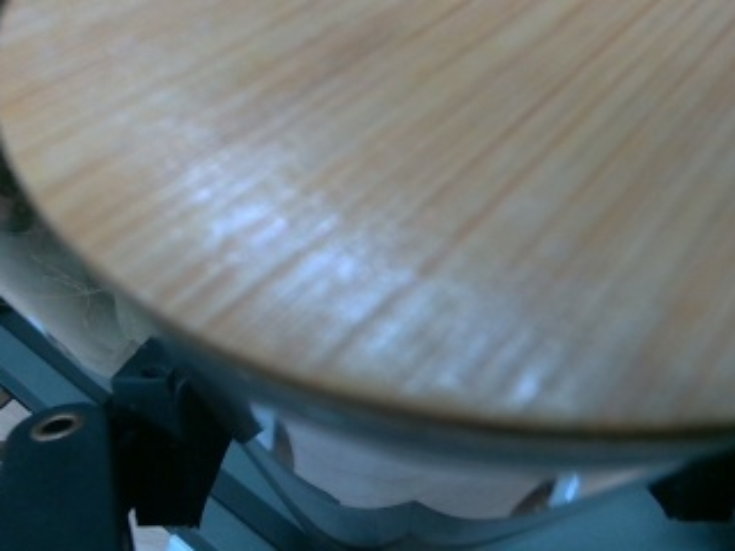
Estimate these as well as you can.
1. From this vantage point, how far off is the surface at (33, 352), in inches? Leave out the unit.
6.5
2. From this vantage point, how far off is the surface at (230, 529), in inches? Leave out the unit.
5.4
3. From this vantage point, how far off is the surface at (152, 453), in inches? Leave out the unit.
2.9
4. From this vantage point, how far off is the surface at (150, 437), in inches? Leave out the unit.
2.9
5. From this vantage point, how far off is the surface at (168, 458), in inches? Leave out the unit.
2.9
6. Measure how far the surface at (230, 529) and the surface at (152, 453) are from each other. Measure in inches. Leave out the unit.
3.0
